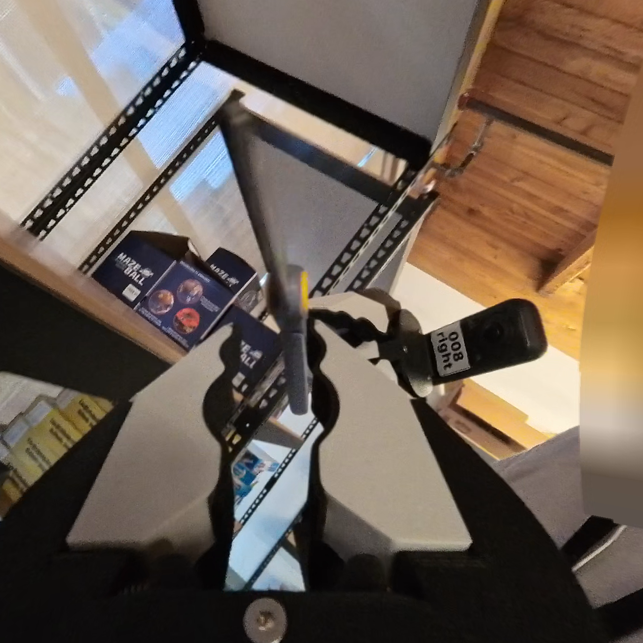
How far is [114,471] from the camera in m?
0.07

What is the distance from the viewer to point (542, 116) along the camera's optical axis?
8.161 ft

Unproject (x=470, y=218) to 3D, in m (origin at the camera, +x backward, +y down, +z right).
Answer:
(-3.413, -0.822, 1.193)

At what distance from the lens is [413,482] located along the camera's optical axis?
0.07 metres

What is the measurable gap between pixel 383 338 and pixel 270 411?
51.1cm

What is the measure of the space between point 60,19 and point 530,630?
937 millimetres

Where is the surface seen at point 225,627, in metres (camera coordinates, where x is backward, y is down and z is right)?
(-0.045, 0.040, -0.013)

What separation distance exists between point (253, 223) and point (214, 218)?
80.8cm

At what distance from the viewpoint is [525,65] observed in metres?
2.35

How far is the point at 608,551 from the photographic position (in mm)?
259

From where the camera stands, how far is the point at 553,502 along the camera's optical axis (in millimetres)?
308

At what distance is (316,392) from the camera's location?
107mm

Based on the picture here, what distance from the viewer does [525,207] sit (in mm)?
3013

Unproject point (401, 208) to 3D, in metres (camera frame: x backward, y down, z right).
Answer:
(-0.925, -0.249, 0.173)

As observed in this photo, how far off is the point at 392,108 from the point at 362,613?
85.5 centimetres

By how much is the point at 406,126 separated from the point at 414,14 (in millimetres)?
185

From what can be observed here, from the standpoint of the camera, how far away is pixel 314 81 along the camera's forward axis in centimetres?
83.0

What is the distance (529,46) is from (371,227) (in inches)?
86.02
